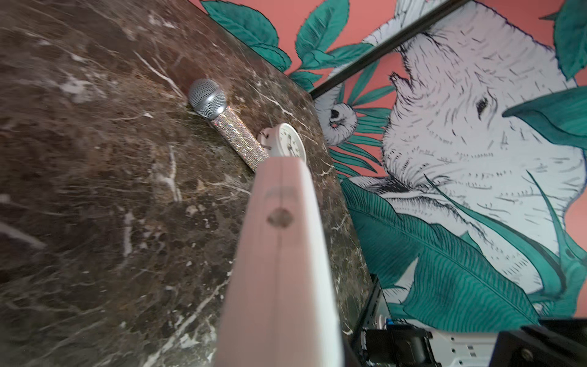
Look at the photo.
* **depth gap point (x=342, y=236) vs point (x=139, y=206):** 424 millimetres
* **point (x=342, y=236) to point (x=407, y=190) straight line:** 297 millimetres
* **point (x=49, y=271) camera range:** 154 millimetres
